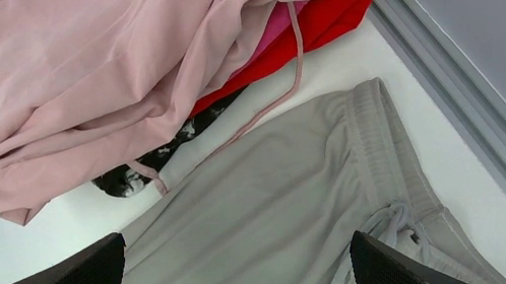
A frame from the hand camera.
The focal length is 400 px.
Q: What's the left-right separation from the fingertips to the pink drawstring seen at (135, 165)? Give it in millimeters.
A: 86 mm to the left.
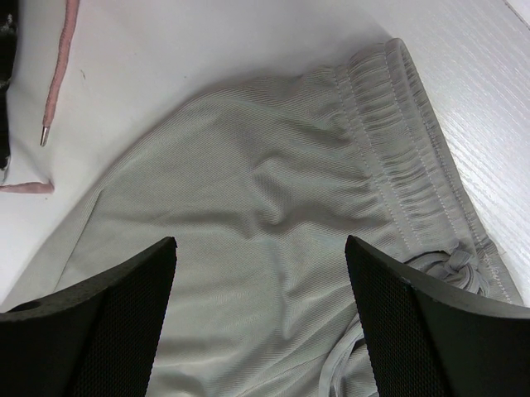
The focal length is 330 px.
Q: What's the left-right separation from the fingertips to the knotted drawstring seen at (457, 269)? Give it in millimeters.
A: 110 mm to the right.
